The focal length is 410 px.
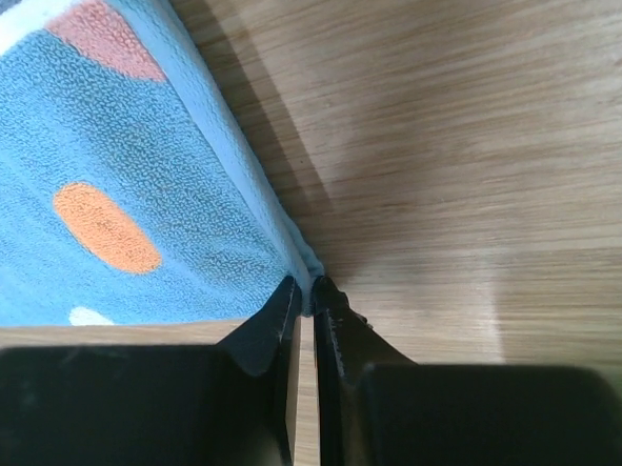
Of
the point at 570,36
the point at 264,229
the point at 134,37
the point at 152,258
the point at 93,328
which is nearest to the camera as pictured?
the point at 570,36

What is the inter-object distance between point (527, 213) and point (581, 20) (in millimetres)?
46

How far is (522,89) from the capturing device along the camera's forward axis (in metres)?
0.088

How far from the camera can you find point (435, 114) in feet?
0.322

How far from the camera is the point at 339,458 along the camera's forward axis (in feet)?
0.189

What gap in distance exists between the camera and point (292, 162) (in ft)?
0.396

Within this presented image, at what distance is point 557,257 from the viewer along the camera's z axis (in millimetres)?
113

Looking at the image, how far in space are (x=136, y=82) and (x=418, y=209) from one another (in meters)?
0.086

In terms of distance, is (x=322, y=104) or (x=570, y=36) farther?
(x=322, y=104)

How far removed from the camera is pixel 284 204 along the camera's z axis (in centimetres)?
13.2

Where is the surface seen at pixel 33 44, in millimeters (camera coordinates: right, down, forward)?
(-77, -52, 114)

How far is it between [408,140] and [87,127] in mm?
98

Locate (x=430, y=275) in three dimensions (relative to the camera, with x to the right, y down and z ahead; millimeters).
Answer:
(39, 14, 132)

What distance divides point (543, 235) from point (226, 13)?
9.9 cm

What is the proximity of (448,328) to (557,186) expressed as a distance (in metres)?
0.066

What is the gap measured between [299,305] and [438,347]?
0.066 metres

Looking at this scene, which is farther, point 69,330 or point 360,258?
point 69,330

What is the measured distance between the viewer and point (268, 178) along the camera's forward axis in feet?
0.418

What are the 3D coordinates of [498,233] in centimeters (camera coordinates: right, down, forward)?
(5.2, 0.0, 11.4)

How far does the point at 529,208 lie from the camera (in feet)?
0.348

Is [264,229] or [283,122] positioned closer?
[283,122]

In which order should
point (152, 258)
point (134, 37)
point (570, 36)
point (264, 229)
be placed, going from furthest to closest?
point (152, 258)
point (264, 229)
point (134, 37)
point (570, 36)

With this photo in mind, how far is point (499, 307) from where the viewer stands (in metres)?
0.132
